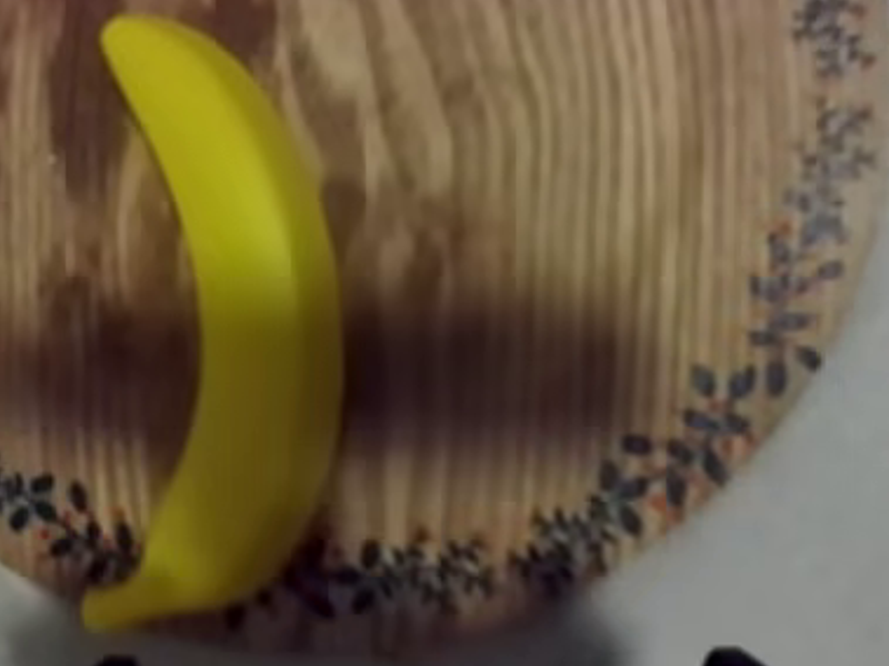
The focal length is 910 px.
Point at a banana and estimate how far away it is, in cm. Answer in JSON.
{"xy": [238, 329], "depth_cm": 20.7}
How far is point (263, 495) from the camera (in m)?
0.214
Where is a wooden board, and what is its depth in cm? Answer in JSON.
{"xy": [554, 188], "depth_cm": 21.8}
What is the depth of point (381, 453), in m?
0.234
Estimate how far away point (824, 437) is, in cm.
23.4
